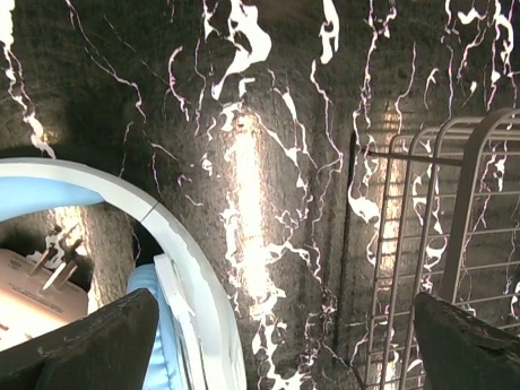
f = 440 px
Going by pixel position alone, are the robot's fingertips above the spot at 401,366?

Yes.

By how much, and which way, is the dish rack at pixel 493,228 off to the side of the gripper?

My estimate is 6.8 in right.

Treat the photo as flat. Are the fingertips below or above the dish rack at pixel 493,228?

The fingertips appear below the dish rack at pixel 493,228 in the photo.

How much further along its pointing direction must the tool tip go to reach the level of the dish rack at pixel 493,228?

Looks like 6.8 in.

